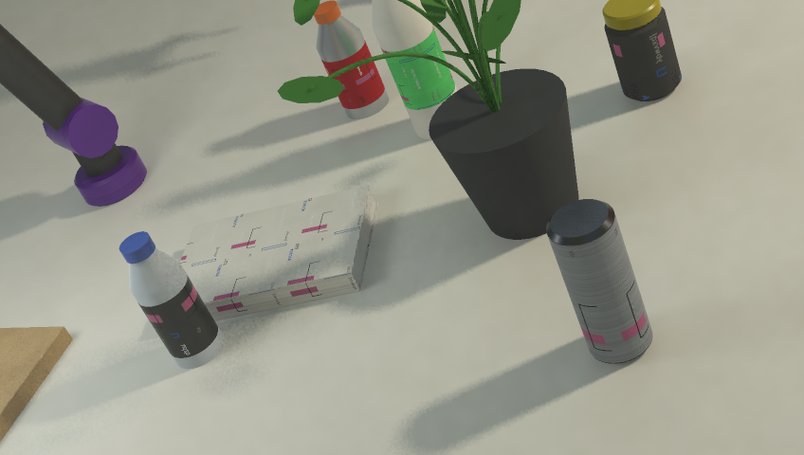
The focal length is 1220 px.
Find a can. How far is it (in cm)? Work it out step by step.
Position in the image: (600, 280)
Endpoints: (568, 292), (633, 270)
Apparent size = √((633 - 568)² + (292 - 270)²) = 69 px
True size ≈ 5.2 cm
Distance from the camera = focal length × true size / apparent size = 1220 × 5.2 / 69 = 91.9 cm
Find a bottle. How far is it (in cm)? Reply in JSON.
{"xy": [344, 51], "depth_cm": 138.2}
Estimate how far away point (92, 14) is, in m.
2.028
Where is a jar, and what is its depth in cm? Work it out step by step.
Position in the image: (642, 48)
Endpoints: (613, 55), (672, 40)
Apparent size = √((672 - 613)² + (55 - 40)²) = 61 px
True size ≈ 5.9 cm
Distance from the camera = focal length × true size / apparent size = 1220 × 5.9 / 61 = 118.0 cm
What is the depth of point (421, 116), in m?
1.327
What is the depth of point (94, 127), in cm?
143.8
